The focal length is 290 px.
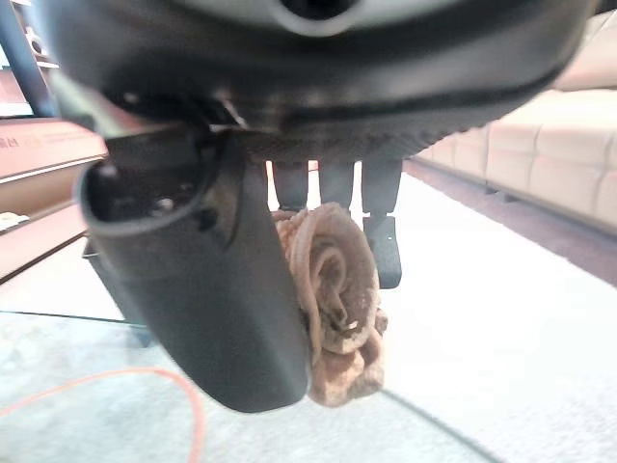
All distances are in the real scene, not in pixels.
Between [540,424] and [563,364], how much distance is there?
146 millimetres

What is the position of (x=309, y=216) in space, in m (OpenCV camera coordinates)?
(0.001, -0.007, 0.088)

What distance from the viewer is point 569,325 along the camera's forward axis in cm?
58.9

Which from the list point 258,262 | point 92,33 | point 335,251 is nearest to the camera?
point 92,33

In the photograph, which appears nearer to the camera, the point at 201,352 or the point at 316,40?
the point at 316,40

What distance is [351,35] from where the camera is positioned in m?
0.04

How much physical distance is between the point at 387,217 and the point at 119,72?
0.11m

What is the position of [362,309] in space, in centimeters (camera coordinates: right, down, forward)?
(1.8, 2.2, 9.5)

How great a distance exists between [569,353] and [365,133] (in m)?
0.71

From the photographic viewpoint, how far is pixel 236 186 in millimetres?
58

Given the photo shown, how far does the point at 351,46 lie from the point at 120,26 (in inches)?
1.30

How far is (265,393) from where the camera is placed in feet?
0.26

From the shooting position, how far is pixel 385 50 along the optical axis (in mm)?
44

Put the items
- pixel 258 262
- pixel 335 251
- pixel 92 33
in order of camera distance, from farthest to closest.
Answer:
pixel 335 251 → pixel 258 262 → pixel 92 33

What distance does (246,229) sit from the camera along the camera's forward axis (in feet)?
0.20

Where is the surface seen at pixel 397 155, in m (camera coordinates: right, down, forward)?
(0.024, -0.023, 0.078)

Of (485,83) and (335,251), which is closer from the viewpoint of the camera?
(485,83)

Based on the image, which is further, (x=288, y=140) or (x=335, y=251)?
(x=335, y=251)

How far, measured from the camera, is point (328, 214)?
9.0 centimetres

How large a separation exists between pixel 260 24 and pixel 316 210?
0.05m

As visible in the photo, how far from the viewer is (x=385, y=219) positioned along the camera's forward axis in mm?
126

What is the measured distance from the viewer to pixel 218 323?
0.07 m

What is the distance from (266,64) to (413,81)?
0.02m
